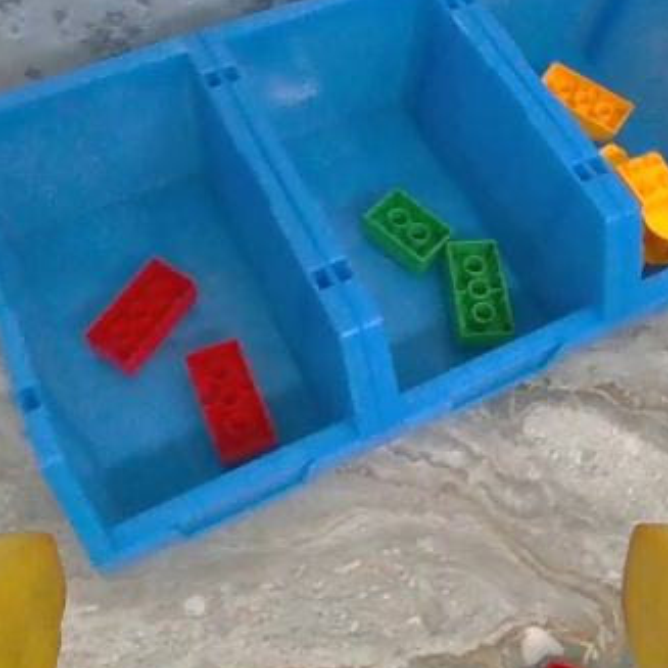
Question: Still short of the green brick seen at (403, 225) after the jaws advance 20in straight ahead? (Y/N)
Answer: N.

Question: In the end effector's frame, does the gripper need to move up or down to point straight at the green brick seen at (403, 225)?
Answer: Down.

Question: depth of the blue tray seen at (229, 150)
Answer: 17.4in.

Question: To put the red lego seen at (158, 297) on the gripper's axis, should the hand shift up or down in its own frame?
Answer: Down.

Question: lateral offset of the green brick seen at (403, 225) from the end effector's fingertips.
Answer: 1.6in right.

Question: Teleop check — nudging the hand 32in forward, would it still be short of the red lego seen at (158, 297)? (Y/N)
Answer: N.

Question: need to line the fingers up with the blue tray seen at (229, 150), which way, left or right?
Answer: Left.

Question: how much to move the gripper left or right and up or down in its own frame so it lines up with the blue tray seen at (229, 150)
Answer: 2.4in left, 2.3in down.

